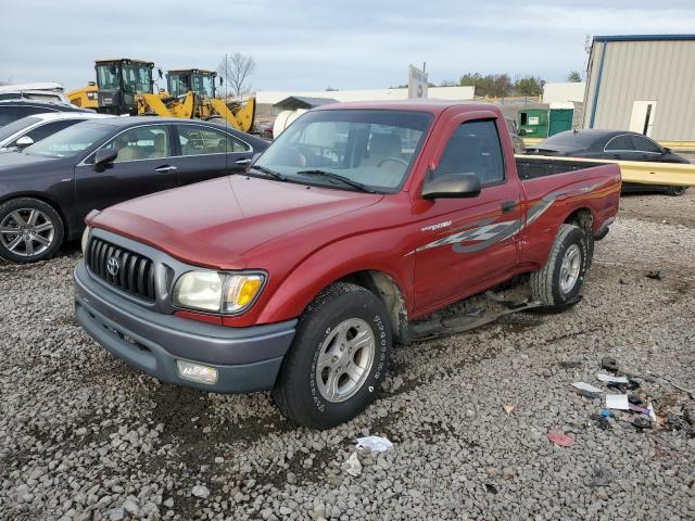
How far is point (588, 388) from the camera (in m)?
3.746
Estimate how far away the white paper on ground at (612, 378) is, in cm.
384.4
